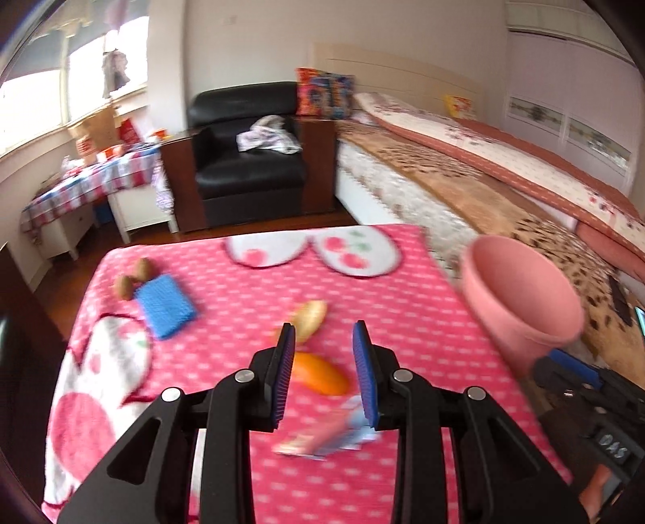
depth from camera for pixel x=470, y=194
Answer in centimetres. 54.7 centimeters
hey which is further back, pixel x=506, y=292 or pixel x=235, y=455 pixel x=506, y=292
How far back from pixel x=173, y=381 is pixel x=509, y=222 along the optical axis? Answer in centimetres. 25.3 centimeters
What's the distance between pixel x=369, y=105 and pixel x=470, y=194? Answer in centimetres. 108.0 centimeters
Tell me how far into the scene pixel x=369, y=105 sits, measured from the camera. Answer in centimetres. 127.3 centimeters
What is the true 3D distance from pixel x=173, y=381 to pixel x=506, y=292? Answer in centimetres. 52.9 centimeters
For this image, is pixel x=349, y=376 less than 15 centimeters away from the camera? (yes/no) no
